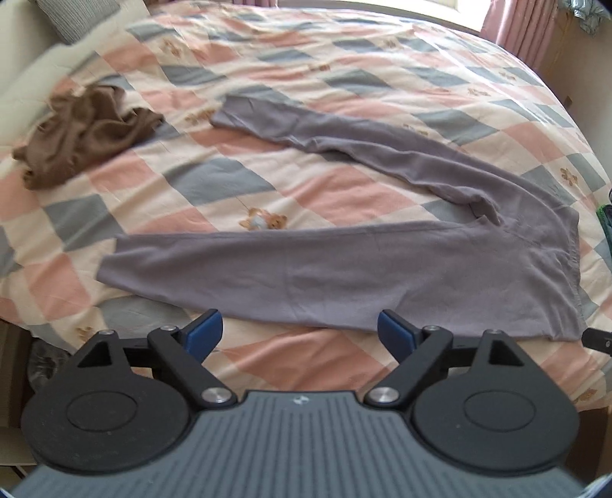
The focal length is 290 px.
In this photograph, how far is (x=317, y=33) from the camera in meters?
0.796

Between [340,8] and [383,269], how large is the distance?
1.802 metres

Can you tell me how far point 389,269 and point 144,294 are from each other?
0.354 metres

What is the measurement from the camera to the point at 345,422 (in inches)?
2.00

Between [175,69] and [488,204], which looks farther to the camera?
[175,69]

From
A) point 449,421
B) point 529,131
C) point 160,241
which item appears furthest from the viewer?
point 529,131

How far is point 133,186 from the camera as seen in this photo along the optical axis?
0.462 meters

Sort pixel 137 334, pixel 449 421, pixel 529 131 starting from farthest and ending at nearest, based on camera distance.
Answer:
pixel 529 131 > pixel 137 334 > pixel 449 421

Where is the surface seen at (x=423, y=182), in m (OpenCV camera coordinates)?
(0.211, -0.105, 0.450)

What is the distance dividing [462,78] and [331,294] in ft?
2.660

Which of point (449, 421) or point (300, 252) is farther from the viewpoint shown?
point (300, 252)

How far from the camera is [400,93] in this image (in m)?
0.619

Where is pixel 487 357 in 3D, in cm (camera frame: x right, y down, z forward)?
(5.6, 3.4, 6.7)

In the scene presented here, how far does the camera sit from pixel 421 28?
883 mm

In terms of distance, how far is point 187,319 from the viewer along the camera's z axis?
13.97 inches

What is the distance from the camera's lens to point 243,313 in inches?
13.94

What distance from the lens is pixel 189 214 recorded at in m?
0.423

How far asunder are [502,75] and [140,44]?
1269mm

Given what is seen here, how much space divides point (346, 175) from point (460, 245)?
0.220 m

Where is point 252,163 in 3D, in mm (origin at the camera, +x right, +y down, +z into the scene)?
(-86, -142, 489)

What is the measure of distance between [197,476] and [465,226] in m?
0.474

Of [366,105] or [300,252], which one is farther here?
[366,105]

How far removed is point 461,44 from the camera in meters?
0.836
